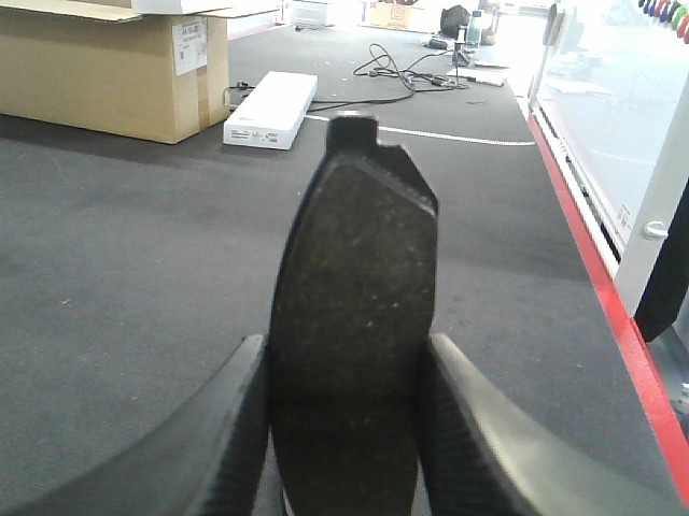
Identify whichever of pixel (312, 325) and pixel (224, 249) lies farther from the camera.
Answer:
pixel (224, 249)
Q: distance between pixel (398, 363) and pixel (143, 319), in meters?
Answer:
0.511 metres
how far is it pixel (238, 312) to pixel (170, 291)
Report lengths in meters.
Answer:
0.090 metres
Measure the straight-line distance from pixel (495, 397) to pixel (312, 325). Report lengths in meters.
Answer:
0.041 metres
